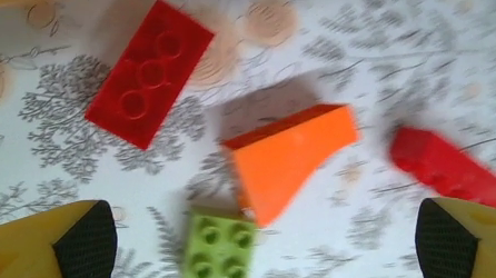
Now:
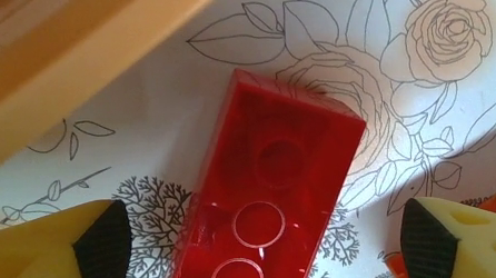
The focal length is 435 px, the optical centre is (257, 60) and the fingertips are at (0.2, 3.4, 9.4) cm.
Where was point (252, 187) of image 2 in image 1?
[152, 54]
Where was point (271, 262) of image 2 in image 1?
[151, 101]
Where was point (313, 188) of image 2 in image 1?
[183, 63]
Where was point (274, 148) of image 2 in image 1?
[167, 37]
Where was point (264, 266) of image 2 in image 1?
[147, 101]
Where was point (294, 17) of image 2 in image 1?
out of view
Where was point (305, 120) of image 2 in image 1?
[186, 26]
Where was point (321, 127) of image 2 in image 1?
[193, 31]
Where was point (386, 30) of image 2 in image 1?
[237, 11]
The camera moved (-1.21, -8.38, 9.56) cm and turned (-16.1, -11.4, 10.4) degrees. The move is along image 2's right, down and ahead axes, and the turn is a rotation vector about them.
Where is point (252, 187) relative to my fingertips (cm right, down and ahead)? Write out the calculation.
Same point in image 1: (152, 54)
Lens distortion: small
Corrected for the turn = (152, 54) rotated by (16.1, 11.4, -10.4) degrees = (228, -58)
Disparity in y = -58 - 187 = -245 px
Pixels from centre = -58 - 60 = -118 px
Depth = (focal length × move down - pixels from centre × move ahead) / disparity = (435 × (-8.38) - (-118) × 9.56) / (-245) = (-3645.3 - (-1128.08)) / (-245) = -2517.22 / (-245) = 10.3 cm
Right of the camera = (x - centre x) × depth / focal length = (252 - 257) × 10.3 / 435 = -0.1 cm
Down from the camera = (y - centre y) × depth / focal length = (187 - 60) × 10.3 / 435 = 3.0 cm
Offset = (right, down, depth) - fingertips = (-0.1, 3.0, 10.3) - (0.2, 3.4, 9.4) = (-0.3, -0.4, 0.9) cm
Between the fingers? maybe
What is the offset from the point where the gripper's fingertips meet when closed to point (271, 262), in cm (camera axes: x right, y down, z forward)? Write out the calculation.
Same point in image 1: (151, 101)
Lens distortion: small
Corrected for the turn = (151, 101) rotated by (16.1, 11.4, -10.4) degrees = (237, -11)
Disparity in y = -11 - 262 = -273 px
Pixels from centre = -11 - 60 = -71 px
Depth = (focal length × move down - pixels from centre × move ahead) / disparity = (435 × (-8.38) - (-71) × 9.56) / (-273) = (-3645.3 - (-678.76)) / (-273) = -2966.54 / (-273) = 10.9 cm
Right of the camera = (x - centre x) × depth / focal length = (271 - 257) × 10.9 / 435 = 0.4 cm
Down from the camera = (y - centre y) × depth / focal length = (262 - 60) × 10.9 / 435 = 5.1 cm
Offset = (right, down, depth) - fingertips = (0.4, 5.1, 10.9) - (0.2, 3.4, 9.4) = (0.2, 1.7, 1.5) cm
Between the fingers? no
